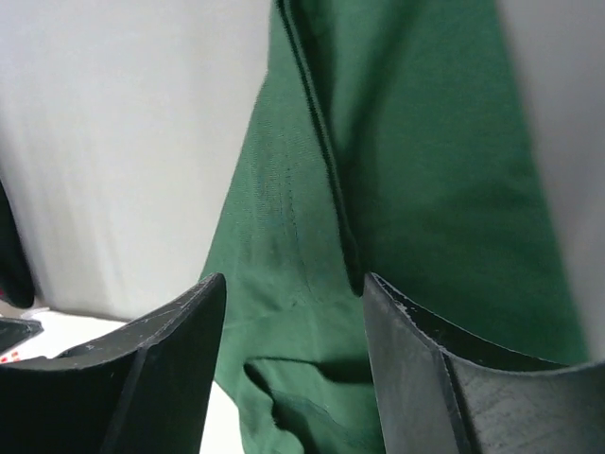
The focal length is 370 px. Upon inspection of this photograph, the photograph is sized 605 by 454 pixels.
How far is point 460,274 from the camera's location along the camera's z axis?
0.420 feet

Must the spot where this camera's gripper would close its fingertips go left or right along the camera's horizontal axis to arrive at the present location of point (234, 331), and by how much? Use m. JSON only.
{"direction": "left", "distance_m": 0.034}

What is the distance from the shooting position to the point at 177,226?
0.737ft

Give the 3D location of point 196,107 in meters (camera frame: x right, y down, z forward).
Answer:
(-0.054, -0.062, 0.187)

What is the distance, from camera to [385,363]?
10.9cm

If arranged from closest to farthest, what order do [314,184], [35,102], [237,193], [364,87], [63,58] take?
[364,87], [314,184], [237,193], [63,58], [35,102]

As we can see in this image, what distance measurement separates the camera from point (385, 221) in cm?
14.1

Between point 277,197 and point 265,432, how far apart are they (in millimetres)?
140

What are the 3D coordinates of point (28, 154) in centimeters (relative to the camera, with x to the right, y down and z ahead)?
(-26.0, -7.2, 34.7)

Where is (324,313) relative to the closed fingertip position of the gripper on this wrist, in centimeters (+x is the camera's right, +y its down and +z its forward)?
(1.4, 1.8, 1.9)

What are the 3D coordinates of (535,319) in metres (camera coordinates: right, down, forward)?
(0.074, 0.028, 0.116)

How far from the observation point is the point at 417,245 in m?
0.14

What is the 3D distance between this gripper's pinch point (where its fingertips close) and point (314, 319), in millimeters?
33

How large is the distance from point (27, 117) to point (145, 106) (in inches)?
7.54

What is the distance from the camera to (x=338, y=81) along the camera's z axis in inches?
5.30

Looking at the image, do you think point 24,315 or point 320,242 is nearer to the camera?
point 320,242

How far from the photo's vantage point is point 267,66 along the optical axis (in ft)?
0.50

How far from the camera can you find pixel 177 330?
88 mm

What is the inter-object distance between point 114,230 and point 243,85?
17.4cm

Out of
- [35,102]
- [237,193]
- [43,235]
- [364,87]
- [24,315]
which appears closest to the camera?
[364,87]

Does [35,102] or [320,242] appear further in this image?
[35,102]

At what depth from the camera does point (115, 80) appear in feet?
0.74

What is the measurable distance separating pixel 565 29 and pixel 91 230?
325mm

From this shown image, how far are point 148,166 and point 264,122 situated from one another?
105 millimetres

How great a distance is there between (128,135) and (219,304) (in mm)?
153

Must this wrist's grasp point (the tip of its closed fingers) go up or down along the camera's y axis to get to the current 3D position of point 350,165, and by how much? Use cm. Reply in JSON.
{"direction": "up", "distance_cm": 4.5}

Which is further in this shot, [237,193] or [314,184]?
[237,193]
